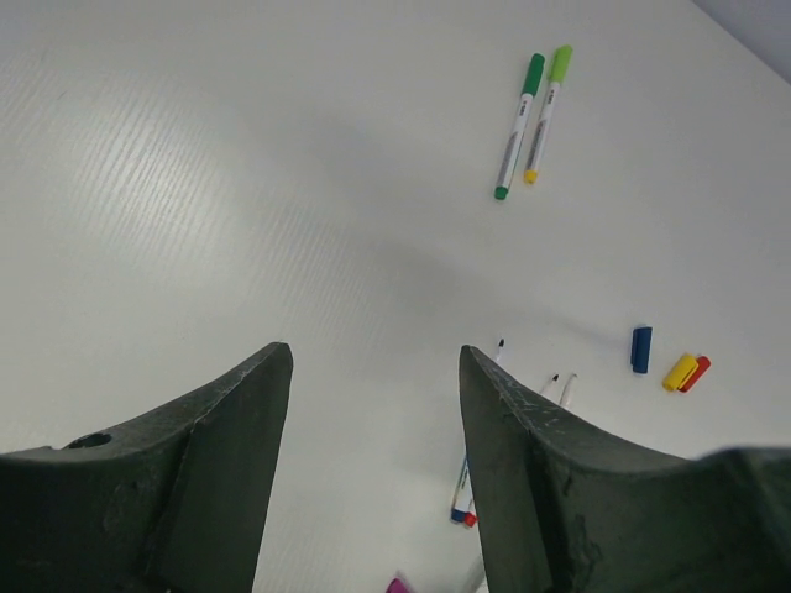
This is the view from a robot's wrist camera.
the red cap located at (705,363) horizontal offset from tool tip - 11 inches to the right.
